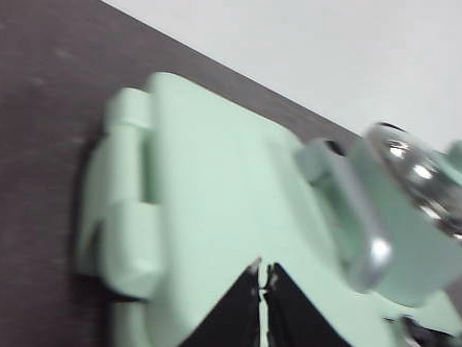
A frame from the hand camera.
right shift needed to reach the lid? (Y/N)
Y.

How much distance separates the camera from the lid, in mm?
426 millimeters.

